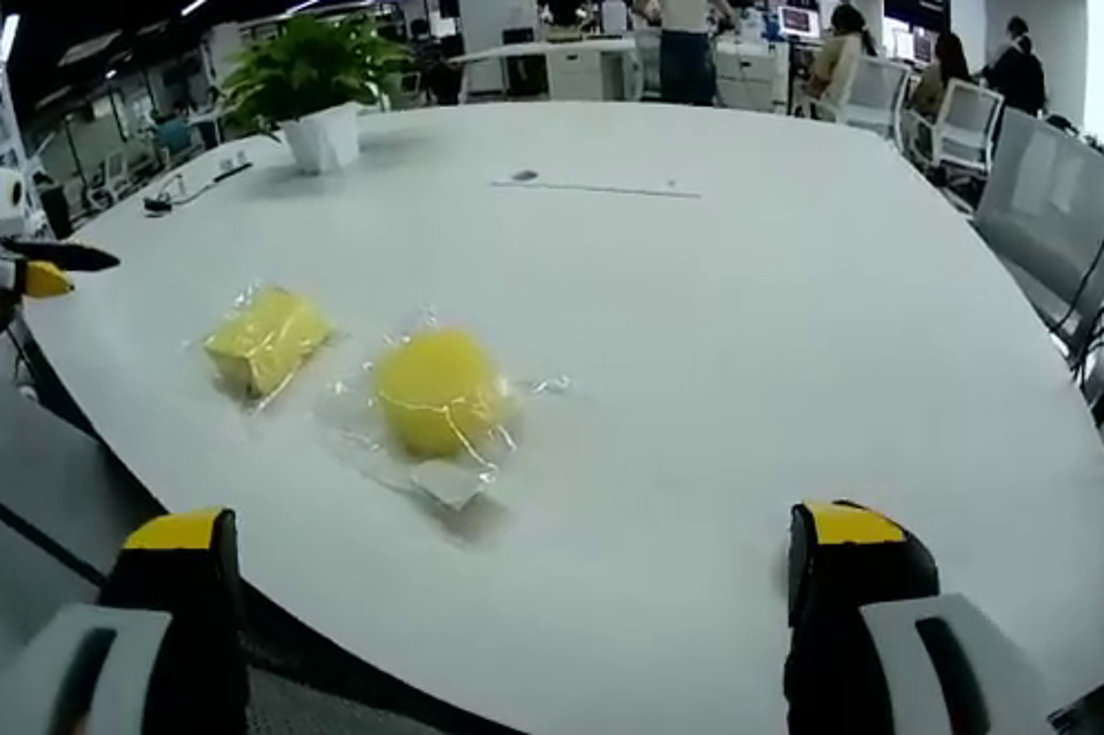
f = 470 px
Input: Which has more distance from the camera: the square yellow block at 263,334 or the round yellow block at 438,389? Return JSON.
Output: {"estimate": "square yellow block"}
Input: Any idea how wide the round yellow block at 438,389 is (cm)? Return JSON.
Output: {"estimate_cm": 7.8}
